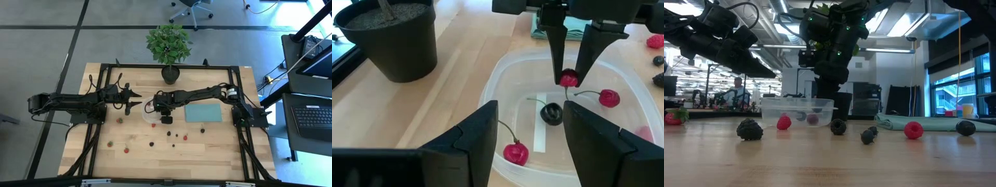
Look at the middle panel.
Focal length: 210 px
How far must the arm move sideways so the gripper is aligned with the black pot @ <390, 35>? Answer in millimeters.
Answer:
151 left
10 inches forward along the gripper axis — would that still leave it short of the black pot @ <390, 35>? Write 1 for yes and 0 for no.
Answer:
0
